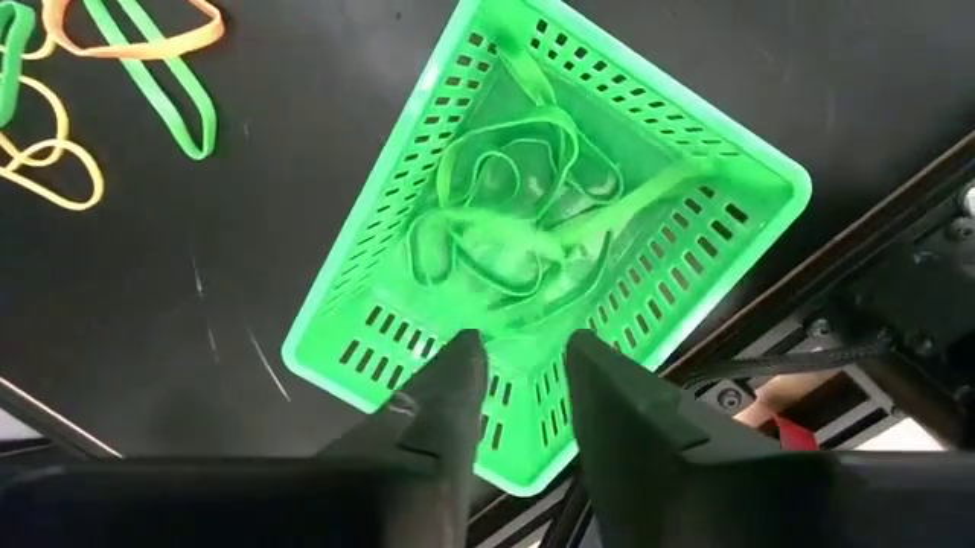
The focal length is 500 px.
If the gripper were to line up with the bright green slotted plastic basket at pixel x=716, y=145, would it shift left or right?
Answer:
right
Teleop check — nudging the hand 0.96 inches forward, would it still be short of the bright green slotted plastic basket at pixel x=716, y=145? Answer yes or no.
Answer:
yes
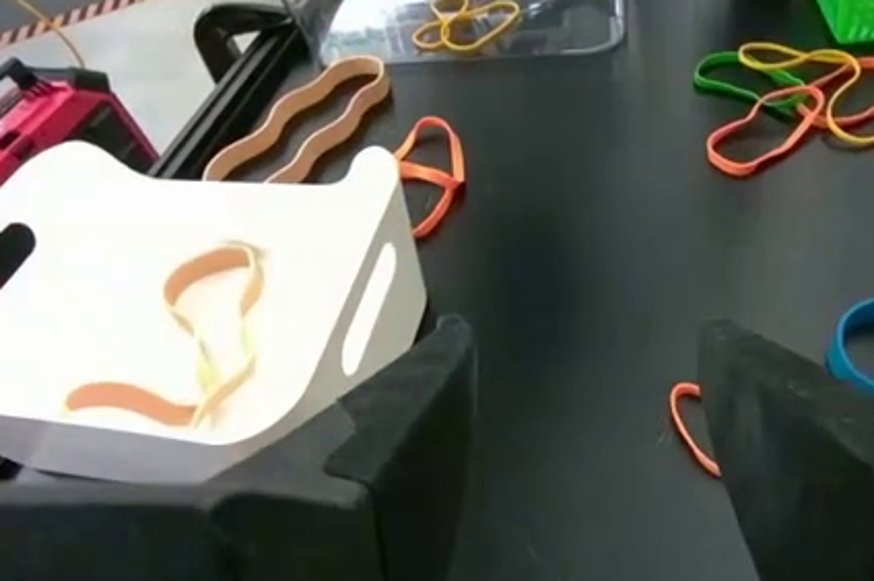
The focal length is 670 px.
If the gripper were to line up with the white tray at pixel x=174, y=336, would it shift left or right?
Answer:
left
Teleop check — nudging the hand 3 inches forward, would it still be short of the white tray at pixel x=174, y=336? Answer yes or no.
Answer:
yes
